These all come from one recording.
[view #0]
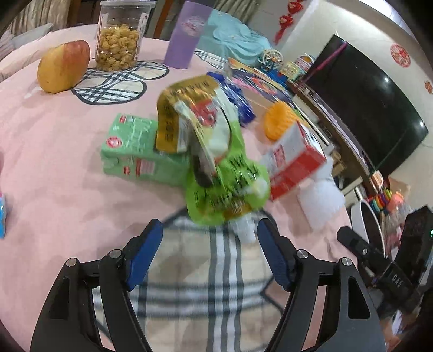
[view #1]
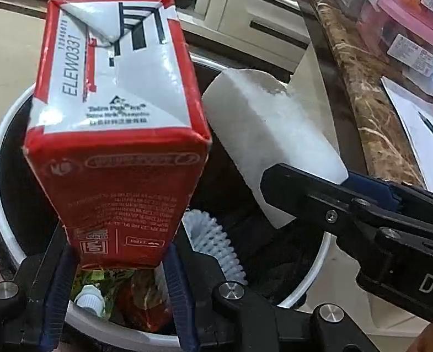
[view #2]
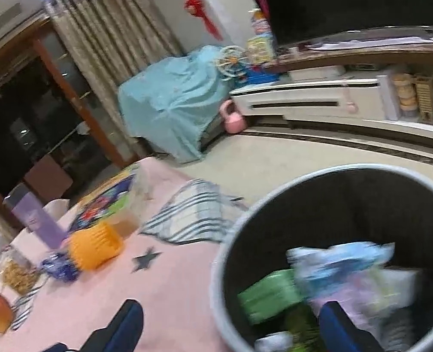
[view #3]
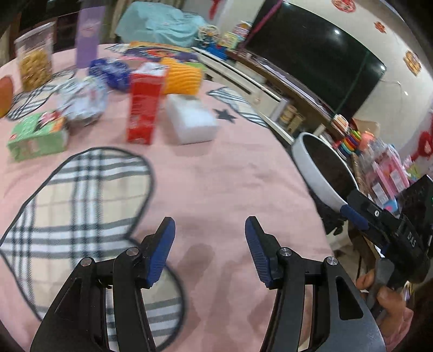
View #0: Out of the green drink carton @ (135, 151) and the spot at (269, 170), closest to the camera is the green drink carton @ (135, 151).
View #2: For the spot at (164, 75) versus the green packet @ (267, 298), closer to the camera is the green packet @ (267, 298).
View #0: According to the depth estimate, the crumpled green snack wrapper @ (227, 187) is 13 centimeters from the camera.
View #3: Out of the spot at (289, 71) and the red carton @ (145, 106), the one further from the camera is the spot at (289, 71).
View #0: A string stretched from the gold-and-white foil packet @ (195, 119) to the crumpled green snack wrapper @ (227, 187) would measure 6 centimeters.
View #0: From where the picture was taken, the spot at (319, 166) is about 14 centimeters away.
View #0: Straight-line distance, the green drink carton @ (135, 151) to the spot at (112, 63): 25 centimeters.
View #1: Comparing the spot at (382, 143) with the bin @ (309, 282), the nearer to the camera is the bin @ (309, 282).
